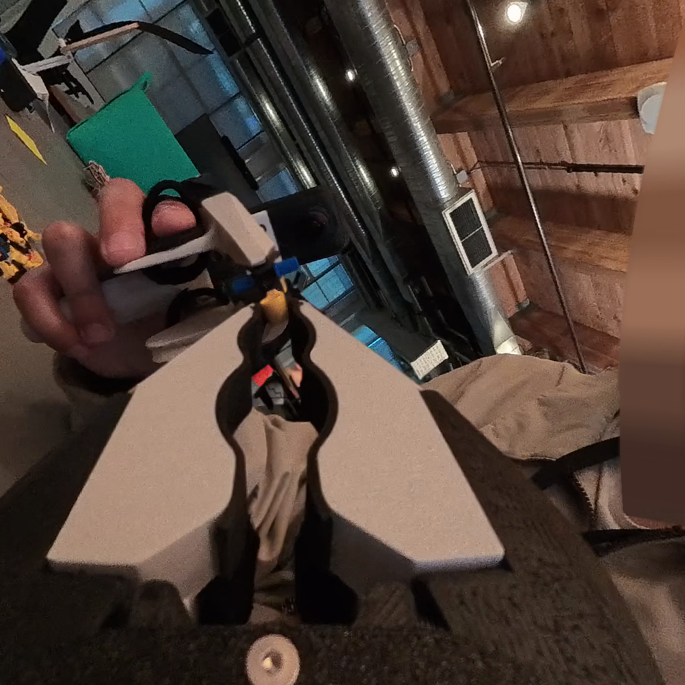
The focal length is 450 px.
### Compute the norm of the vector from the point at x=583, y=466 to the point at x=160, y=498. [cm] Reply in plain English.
Straight line: 34.4 centimeters.

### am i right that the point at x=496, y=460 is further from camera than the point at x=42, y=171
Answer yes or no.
No.

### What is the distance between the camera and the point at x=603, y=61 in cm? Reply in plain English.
309.4 centimeters.

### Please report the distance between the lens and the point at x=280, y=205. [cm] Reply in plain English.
28.7 centimeters, roughly.

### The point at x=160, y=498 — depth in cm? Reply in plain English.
Looks like 6.9 centimeters.

